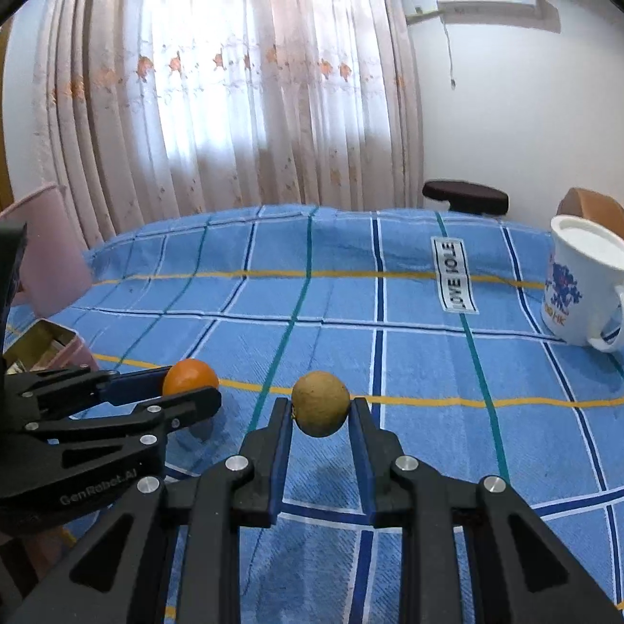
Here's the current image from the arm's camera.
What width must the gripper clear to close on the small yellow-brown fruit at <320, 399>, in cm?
Roughly 2.3cm.
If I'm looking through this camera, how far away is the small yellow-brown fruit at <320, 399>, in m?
Roughly 0.110m.
